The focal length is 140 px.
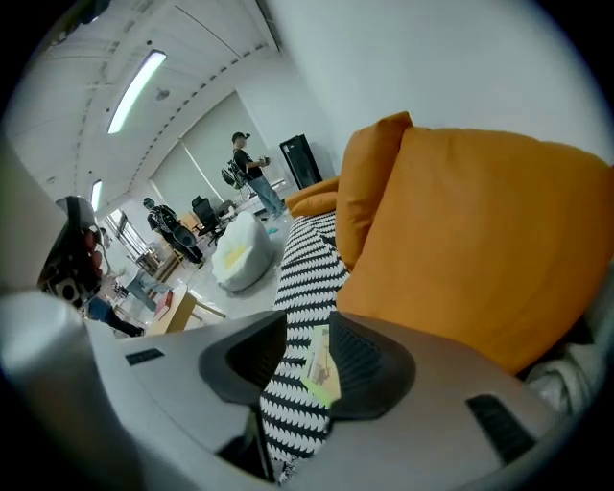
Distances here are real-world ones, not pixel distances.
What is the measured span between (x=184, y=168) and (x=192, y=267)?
235.6cm

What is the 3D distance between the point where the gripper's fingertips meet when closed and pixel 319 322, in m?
0.372

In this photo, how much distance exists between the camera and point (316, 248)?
73.5 cm

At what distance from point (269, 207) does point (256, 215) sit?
90.2cm

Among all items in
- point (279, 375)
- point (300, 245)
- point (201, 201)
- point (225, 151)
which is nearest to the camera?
point (279, 375)

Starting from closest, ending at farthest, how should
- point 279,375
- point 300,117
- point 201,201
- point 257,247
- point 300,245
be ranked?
point 279,375 → point 300,245 → point 257,247 → point 300,117 → point 201,201

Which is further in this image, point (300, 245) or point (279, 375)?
point (300, 245)

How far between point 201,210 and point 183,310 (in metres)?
2.946

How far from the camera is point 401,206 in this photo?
9.16 inches

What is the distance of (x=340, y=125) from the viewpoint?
3.548 feet

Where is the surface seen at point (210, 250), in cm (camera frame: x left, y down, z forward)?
(209.5, 20.0, 279.6)

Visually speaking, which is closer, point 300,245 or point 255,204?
point 300,245

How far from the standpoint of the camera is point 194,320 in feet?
4.132

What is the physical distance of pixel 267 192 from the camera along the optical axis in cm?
220.3

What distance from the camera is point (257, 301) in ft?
3.795

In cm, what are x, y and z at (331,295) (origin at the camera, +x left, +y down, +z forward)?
(-8.4, 19.0, 48.5)

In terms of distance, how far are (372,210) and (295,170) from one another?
203.1 cm

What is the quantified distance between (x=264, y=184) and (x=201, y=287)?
180.2 cm

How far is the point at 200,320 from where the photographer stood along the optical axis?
47.88 inches

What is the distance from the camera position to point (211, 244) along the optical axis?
3.097 m

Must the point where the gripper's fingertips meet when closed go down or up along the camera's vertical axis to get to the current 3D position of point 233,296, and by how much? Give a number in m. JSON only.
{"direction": "down", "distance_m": 0.510}

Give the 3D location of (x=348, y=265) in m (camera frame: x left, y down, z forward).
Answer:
(-0.141, 0.081, 0.480)

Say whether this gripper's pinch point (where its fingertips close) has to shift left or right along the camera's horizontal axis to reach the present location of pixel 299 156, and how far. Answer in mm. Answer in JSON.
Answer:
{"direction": "left", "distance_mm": 103}

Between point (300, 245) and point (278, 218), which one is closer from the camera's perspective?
point (300, 245)

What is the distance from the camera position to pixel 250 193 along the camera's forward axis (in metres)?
3.094

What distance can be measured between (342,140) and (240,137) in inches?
64.89

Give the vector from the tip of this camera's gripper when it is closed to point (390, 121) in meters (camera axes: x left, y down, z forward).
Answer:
(-0.185, -0.310, 0.123)
